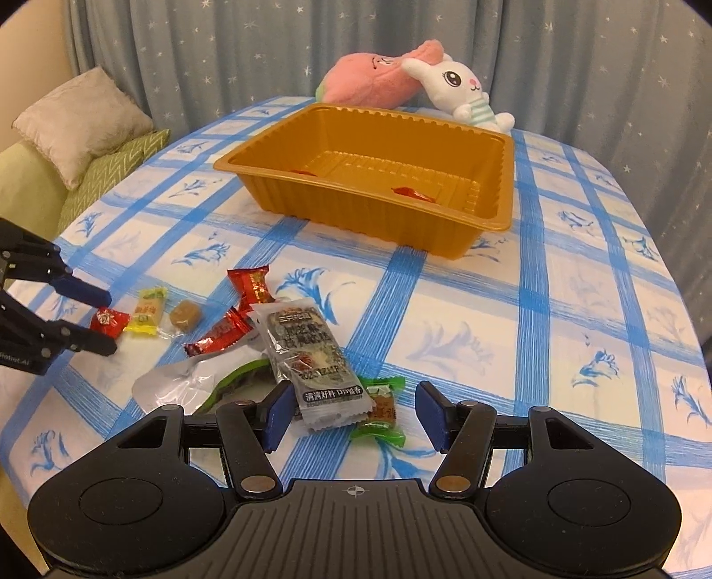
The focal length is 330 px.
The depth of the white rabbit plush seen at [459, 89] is 402mm.
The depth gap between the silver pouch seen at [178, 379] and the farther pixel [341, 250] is 124mm.
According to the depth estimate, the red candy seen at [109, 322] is 214mm from the camera.
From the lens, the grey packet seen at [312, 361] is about 173mm away.
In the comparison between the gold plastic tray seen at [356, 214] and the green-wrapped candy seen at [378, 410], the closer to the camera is the green-wrapped candy.
